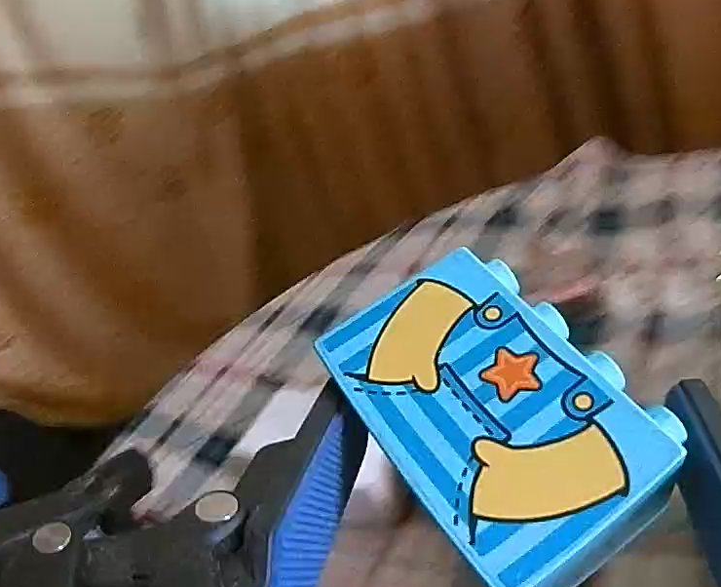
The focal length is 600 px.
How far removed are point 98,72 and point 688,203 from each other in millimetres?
1078

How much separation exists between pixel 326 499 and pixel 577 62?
64.0 cm

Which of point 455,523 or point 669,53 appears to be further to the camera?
point 669,53

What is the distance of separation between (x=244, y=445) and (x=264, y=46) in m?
1.020

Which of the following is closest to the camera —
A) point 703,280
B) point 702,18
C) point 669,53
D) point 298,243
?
point 703,280

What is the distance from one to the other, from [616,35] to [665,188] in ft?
0.986

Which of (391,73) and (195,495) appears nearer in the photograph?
(195,495)

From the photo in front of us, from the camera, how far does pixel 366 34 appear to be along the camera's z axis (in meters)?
0.868

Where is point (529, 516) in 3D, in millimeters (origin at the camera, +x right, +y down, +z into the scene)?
(25, 35, 87)

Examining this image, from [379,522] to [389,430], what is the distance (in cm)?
14.0

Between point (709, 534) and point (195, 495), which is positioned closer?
point (709, 534)

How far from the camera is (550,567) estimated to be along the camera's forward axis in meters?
0.081

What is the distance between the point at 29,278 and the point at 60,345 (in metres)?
0.133

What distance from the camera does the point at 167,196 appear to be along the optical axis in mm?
1177

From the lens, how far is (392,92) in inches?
34.82

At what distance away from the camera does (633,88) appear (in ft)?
1.838

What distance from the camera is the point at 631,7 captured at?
507mm

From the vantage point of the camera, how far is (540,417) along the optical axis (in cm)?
9.5

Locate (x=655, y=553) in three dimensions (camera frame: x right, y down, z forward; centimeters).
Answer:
(8.9, 8.7, 16.3)

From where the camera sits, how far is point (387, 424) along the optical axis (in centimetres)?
10.5

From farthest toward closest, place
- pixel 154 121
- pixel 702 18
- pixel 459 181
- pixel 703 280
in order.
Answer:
pixel 154 121 > pixel 459 181 > pixel 702 18 > pixel 703 280

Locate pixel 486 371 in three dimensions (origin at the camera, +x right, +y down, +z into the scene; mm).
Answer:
(22, 14, 103)

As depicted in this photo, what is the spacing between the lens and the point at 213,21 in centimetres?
120.1
